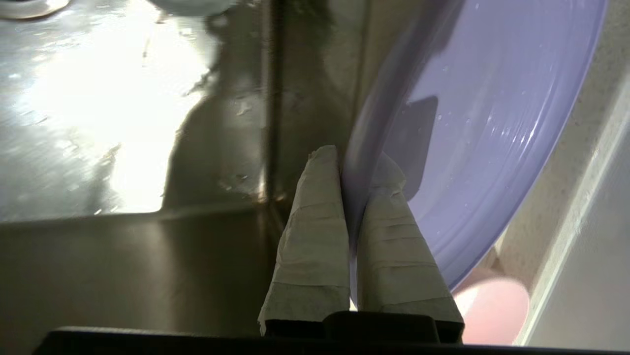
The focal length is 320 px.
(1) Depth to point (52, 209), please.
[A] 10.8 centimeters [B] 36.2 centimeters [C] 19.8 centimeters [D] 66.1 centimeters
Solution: [B] 36.2 centimeters
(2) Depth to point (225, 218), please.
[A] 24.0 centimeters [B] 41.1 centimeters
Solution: [B] 41.1 centimeters
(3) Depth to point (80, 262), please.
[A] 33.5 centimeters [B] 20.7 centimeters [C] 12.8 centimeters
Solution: [A] 33.5 centimeters
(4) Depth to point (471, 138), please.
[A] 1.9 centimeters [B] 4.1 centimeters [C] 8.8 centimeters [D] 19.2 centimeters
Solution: [D] 19.2 centimeters
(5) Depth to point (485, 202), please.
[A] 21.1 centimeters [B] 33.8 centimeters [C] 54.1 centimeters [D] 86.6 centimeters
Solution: [A] 21.1 centimeters
